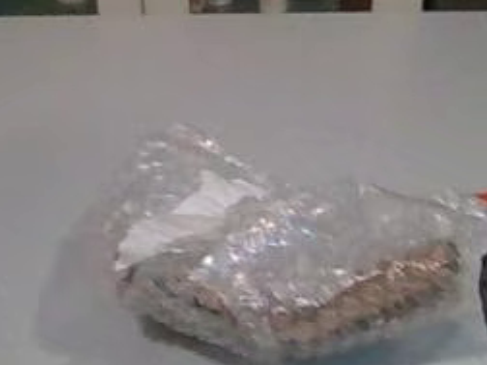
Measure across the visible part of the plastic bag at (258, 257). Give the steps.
Physical size: about 11.6 cm
Edge pixels: (105, 218), (459, 308)
Apparent size = sqrt((459 - 105)^2 + (308 - 218)^2) = 365 px
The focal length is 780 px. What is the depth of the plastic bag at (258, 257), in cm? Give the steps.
Depth = focal length * physical size / apparent size = 780 * 11.6 / 365 = 24.8 cm
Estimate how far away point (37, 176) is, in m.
0.378
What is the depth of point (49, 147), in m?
0.409
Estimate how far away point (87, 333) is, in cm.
26.9
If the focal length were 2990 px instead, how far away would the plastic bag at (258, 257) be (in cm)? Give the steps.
Depth = focal length * physical size / apparent size = 2990 * 11.6 / 365 = 95.0 cm
